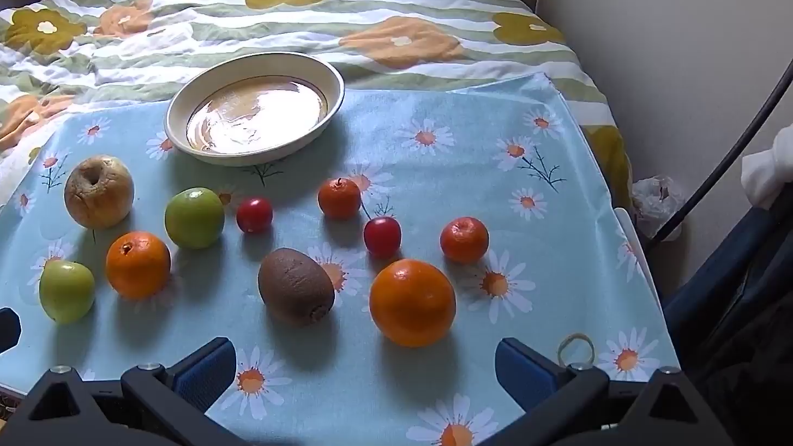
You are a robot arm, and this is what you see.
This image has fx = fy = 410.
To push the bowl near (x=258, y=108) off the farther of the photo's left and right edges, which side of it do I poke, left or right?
Left.

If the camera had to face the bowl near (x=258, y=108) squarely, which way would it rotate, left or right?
Left.

